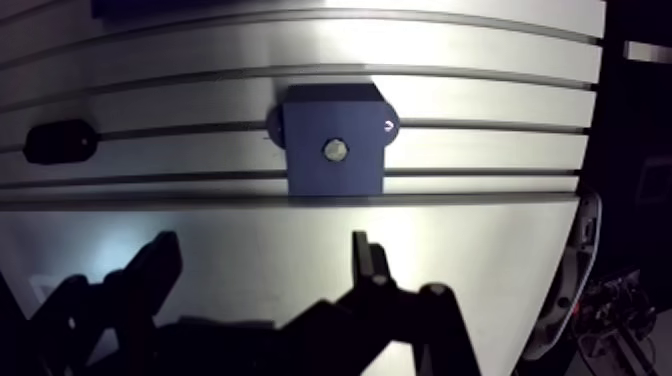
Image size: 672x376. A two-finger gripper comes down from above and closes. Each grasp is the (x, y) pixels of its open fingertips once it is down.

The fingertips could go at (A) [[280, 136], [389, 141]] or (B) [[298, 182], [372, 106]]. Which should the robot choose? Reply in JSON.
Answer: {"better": "A", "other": "finger_hits_object"}

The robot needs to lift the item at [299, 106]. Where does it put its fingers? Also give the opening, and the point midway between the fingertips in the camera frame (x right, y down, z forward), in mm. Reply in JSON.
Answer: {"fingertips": [[279, 139], [390, 136]], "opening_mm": 90, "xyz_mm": [2, -49, 307]}

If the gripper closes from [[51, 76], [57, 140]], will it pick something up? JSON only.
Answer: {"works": false, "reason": "finger_hits_object"}

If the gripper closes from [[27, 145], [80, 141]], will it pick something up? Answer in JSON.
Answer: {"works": false, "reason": "finger_hits_object"}

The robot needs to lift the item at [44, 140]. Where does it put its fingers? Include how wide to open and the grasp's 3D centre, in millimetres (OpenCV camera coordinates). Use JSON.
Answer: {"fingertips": [[46, 107], [62, 177]], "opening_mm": 84, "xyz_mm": [-308, -61, 340]}

